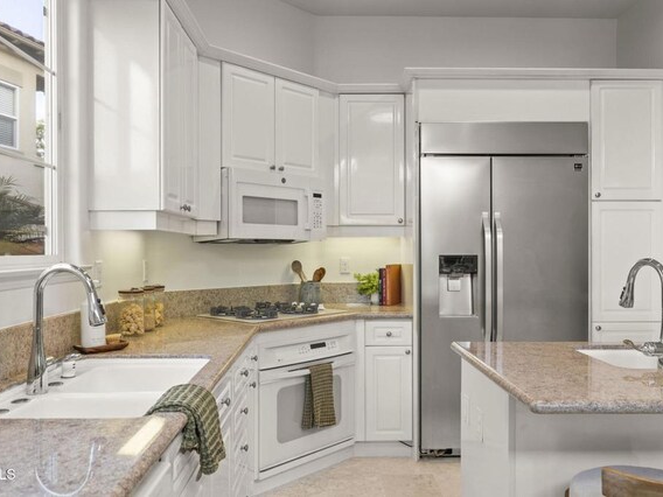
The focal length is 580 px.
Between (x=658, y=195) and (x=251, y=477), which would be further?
(x=658, y=195)

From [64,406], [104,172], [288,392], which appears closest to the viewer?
[64,406]

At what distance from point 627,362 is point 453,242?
4.58ft

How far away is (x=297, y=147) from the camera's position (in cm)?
358

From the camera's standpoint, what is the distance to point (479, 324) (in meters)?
3.44

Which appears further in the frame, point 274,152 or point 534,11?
point 534,11

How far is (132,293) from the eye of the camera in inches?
108

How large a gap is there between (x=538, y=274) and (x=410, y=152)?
111cm

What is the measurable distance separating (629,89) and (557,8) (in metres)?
0.88

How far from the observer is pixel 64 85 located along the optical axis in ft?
7.62

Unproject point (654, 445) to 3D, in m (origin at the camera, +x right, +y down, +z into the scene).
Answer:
(0.98, 0.59, 1.73)

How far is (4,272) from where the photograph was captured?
1.73 meters

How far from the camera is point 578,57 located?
13.9ft

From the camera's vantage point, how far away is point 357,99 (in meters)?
3.79

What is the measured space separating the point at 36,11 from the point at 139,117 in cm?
52

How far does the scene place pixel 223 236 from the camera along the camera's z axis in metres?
3.24

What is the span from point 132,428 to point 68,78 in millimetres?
1659

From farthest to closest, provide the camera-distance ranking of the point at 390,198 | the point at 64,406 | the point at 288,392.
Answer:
the point at 390,198 > the point at 288,392 > the point at 64,406

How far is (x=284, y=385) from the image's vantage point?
10.1ft

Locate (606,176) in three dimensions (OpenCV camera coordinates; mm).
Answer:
(1700, -444, 3548)

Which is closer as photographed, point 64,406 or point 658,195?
point 64,406

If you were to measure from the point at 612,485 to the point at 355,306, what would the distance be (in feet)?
8.88

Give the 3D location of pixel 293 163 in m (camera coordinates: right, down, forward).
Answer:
(-0.23, -0.52, 3.57)
